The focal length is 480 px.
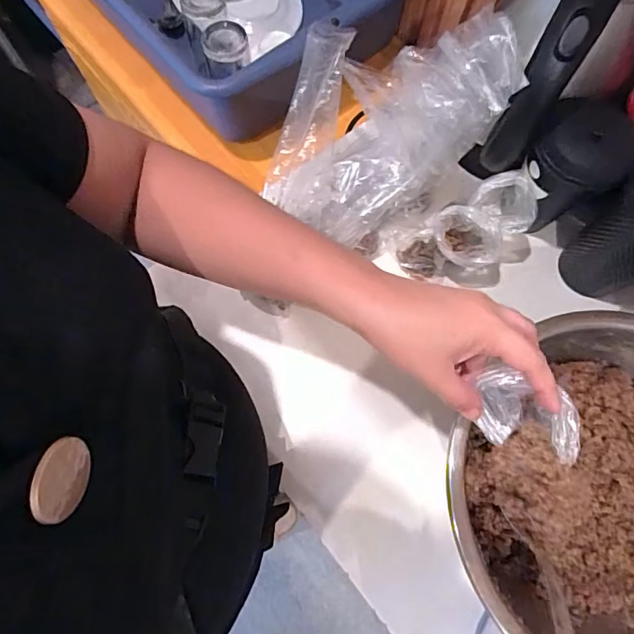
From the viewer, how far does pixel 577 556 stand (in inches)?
16.84

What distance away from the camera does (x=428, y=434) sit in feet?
1.54

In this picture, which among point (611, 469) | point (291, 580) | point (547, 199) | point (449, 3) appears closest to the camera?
point (611, 469)

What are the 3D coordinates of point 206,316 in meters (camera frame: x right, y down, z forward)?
(-0.117, -0.002, 0.507)

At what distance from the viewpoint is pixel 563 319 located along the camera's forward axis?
0.41 meters

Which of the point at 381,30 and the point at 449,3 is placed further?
the point at 381,30

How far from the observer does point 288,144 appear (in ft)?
1.63

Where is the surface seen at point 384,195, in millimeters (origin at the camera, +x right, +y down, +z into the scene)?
(68, -121, 467)

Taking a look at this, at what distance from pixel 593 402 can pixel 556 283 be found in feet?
0.50

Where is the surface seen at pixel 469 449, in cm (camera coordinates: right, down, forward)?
(13.8, 11.8, 43.1)

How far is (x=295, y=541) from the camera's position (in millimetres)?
1165

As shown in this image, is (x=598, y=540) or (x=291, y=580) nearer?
(x=598, y=540)

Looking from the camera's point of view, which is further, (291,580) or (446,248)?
(291,580)

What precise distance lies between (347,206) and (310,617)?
41.05 inches

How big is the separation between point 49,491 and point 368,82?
0.40 metres

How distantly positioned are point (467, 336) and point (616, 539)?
0.984ft

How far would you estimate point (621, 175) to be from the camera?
406 millimetres

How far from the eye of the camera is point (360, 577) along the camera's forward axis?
0.44 meters

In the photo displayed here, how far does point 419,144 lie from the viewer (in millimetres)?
481

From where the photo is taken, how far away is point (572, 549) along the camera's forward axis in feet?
1.40

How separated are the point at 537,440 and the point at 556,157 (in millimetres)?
275

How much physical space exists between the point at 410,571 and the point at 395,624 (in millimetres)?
45

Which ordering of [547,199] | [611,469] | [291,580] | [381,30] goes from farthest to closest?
[291,580], [381,30], [547,199], [611,469]
